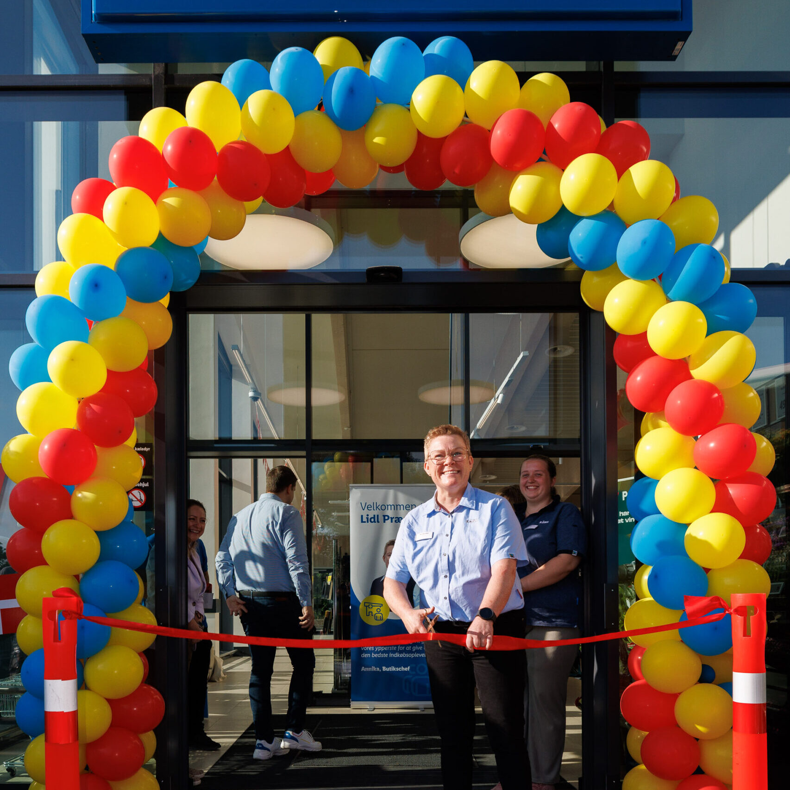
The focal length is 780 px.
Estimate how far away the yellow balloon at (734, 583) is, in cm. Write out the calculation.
Edge pixels: (706, 594), (769, 577)
Actual span ≈ 24.9 cm
Span in pixels = √((769 − 706)² + (594 − 577)²) = 65 px
Distance from the camera = focal length × actual span ÷ span in pixels = 780 × 24.9 ÷ 65 = 298.8 cm
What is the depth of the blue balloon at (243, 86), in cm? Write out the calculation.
Edge pixels: (221, 80), (271, 88)
Actual span ≈ 20.9 cm
Span in pixels = √((271 − 221)² + (88 − 80)²) = 51 px
Distance from the camera = focal length × actual span ÷ span in pixels = 780 × 20.9 ÷ 51 = 319.6 cm
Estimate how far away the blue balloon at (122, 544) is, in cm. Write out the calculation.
Edge pixels: (100, 544), (148, 544)
Actual span ≈ 19.5 cm
Span in pixels = 148 − 100 = 48 px
Distance from the camera = focal length × actual span ÷ span in pixels = 780 × 19.5 ÷ 48 = 316.9 cm
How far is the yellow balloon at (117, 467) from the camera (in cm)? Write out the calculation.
Edge pixels: (93, 473), (142, 473)
Actual span ≈ 19.7 cm
Span in pixels = 142 − 93 = 49 px
Distance from the camera = focal length × actual span ÷ span in pixels = 780 × 19.7 ÷ 49 = 313.6 cm
